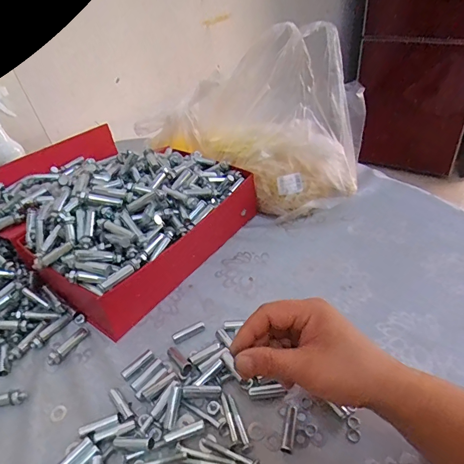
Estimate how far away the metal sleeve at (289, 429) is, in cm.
36.0
